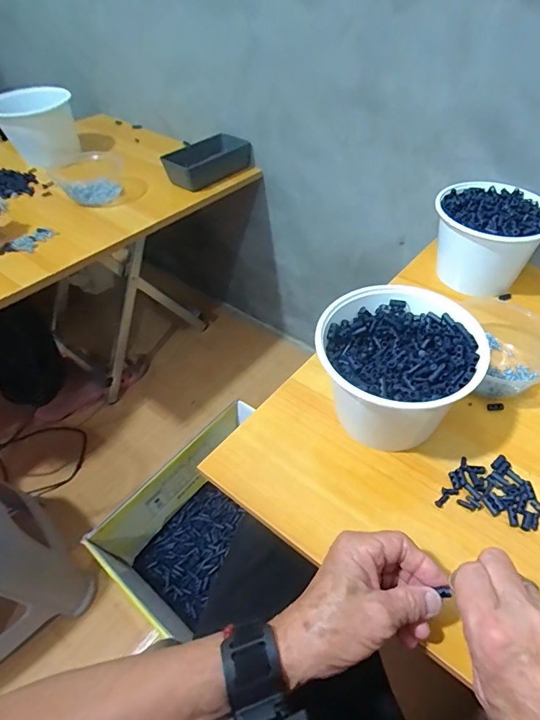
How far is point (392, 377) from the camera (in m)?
0.407
